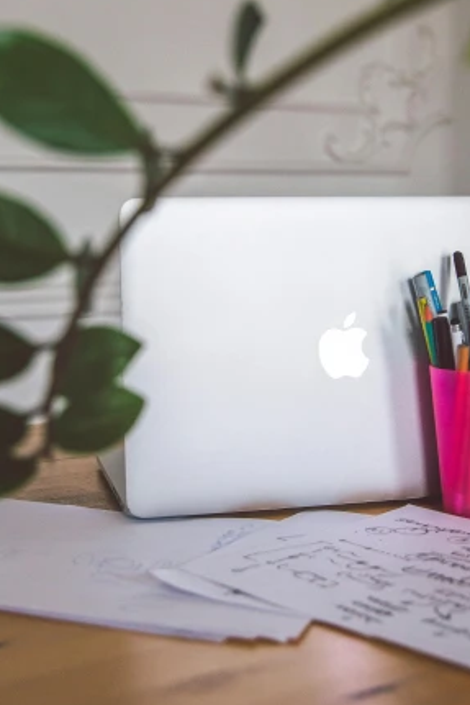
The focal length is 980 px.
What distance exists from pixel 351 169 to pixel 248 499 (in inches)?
79.8

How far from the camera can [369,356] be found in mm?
755

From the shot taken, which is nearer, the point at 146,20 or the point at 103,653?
the point at 103,653

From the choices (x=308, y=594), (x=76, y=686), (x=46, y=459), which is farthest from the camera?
(x=308, y=594)

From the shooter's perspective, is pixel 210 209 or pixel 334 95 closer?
pixel 210 209

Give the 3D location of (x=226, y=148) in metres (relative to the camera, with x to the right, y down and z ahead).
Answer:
(-0.02, -0.51, 2.43)

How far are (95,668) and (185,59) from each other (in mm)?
2125

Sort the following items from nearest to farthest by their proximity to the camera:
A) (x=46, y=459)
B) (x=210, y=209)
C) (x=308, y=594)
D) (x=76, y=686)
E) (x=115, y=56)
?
(x=46, y=459) → (x=76, y=686) → (x=308, y=594) → (x=210, y=209) → (x=115, y=56)

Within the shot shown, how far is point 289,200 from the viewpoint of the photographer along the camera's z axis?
0.73m

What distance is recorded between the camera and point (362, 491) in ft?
2.50

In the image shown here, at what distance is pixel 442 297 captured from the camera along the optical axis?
30.2 inches

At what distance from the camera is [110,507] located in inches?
30.6

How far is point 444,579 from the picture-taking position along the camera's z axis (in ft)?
1.86

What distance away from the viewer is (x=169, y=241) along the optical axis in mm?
713

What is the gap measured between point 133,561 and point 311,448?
18 cm

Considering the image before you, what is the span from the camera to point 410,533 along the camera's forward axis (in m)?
0.67

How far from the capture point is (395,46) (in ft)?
8.70

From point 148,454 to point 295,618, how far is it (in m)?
0.23

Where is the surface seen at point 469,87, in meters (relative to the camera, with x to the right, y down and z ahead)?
(0.68, -0.77, 2.81)

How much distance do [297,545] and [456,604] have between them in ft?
0.45

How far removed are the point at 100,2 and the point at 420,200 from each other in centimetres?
176

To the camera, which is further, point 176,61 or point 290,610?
point 176,61

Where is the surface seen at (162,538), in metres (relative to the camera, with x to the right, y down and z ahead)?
(-0.05, 0.13, 0.68)
